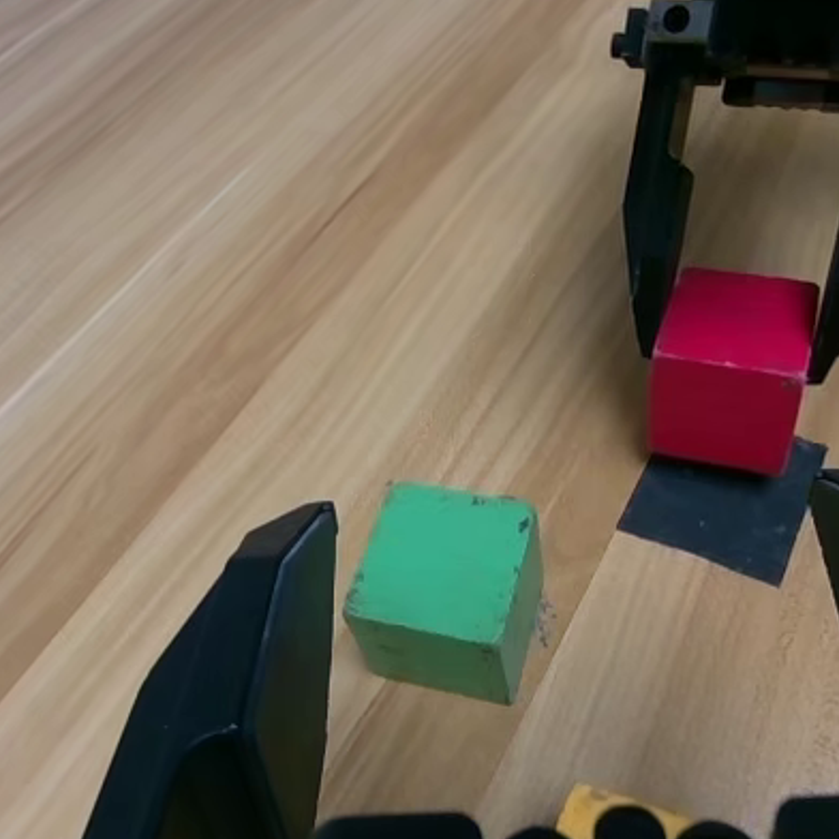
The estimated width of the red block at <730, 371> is 4.1 cm.
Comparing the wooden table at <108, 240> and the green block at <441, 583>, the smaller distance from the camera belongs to the green block.
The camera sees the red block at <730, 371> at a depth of 22.7 cm.
